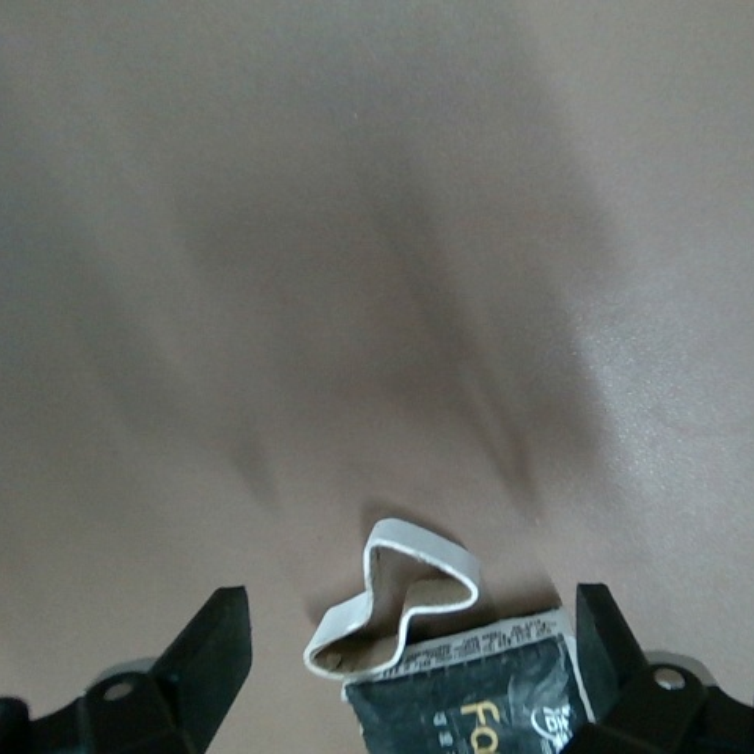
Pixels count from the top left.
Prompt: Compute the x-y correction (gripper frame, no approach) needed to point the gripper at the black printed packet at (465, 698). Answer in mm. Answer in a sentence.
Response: The in-plane displacement from the gripper axis to the black printed packet at (465, 698) amounts to 15 millimetres right and 40 millimetres down.

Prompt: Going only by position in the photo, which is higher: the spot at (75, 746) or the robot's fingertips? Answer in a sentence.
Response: In the photo, the robot's fingertips appear higher than the spot at (75, 746).

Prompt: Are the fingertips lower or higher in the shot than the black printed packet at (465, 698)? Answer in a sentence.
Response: The fingertips are higher in the shot.

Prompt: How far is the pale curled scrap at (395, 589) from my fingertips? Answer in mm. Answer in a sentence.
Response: Right now, the pale curled scrap at (395, 589) is 45 millimetres from the gripper tips.

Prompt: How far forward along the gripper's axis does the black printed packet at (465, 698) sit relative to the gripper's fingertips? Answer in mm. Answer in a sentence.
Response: Only counting the approach direction, the black printed packet at (465, 698) is forward of the fingertip plane by 17 millimetres.

